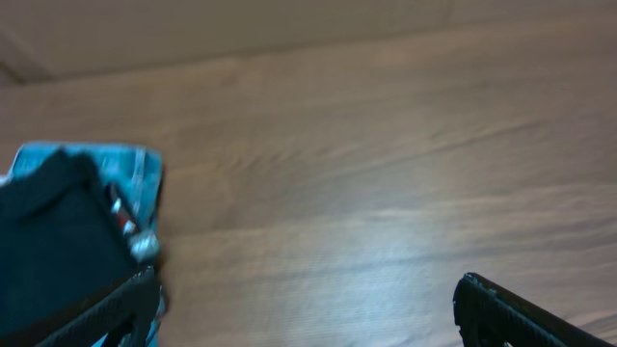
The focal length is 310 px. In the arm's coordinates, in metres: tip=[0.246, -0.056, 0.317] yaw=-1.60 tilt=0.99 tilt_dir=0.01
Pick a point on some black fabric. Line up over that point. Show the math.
Black fabric: pixel (65, 256)
Spot straight below the gripper: (320, 338)
Error right in the image ≈ -0.264 m
Error up in the image ≈ 0.066 m
Image right, in the arm's axes = (cos(yaw), sin(yaw)) = (cos(-1.60), sin(-1.60)) = (-0.029, -1.000)
Image up, in the arm's axes = (-sin(yaw), cos(yaw)) = (1.000, -0.029)
Move = error right × image right + error up × image up = -0.264 × (-0.029, -1.000) + 0.066 × (1.000, -0.029) = (0.074, 0.262) m
Goal = tip + move = (0.246, -0.056) + (0.074, 0.262) = (0.320, 0.206) m
Length of the move = √(0.074² + 0.262²) = 0.272 m
Lined up to begin with (within 0.02 m)? 0.272 ≥ 0.02, so no
